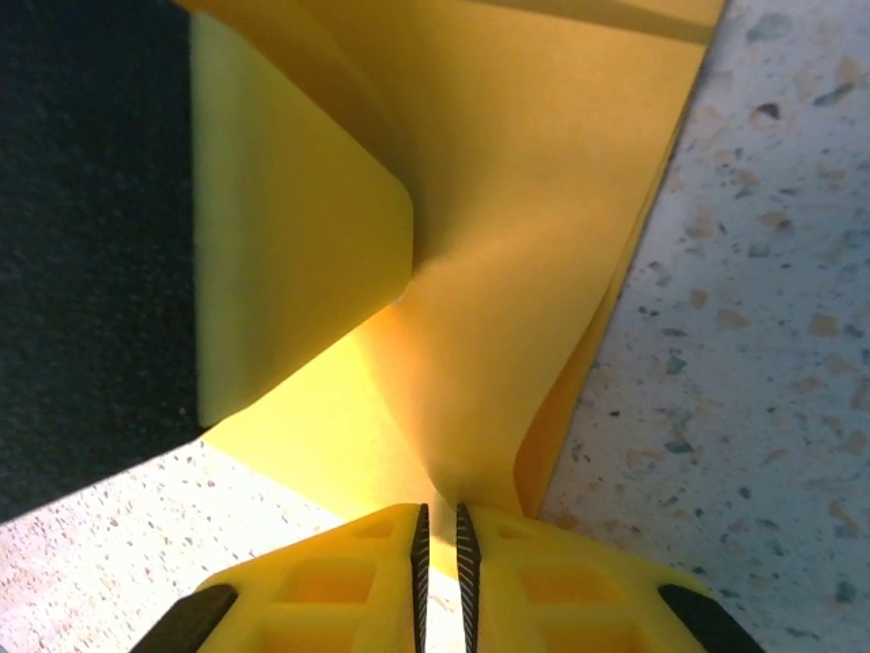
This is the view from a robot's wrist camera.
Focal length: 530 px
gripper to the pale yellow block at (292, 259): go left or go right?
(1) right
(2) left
2
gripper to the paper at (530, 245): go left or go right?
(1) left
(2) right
2
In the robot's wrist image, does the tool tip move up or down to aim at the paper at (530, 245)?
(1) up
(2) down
1
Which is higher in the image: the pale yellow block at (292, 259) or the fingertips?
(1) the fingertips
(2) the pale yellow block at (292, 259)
2
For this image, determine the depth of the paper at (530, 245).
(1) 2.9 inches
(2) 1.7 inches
1
